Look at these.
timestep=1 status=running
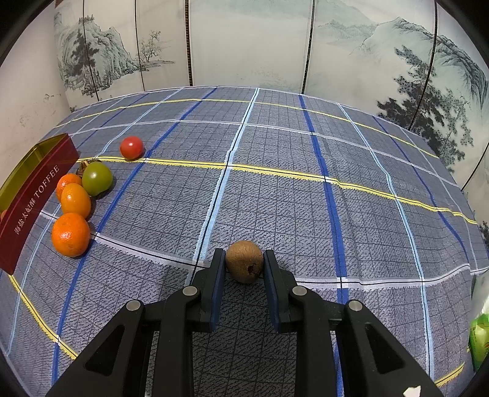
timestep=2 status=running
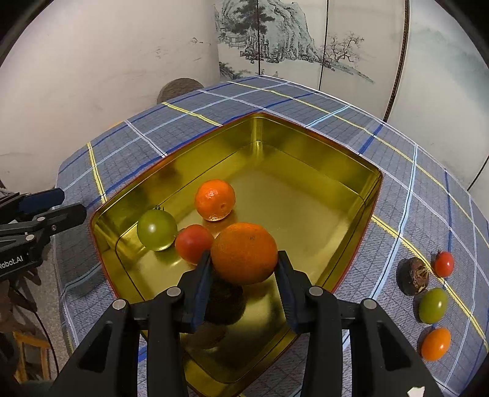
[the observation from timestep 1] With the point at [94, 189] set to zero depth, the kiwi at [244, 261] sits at -4.3 centimetres.
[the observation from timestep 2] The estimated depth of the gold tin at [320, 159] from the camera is 20.5 centimetres.
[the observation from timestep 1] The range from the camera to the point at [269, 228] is 14.5 centimetres.
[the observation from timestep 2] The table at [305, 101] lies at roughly 37.7 centimetres from the camera.
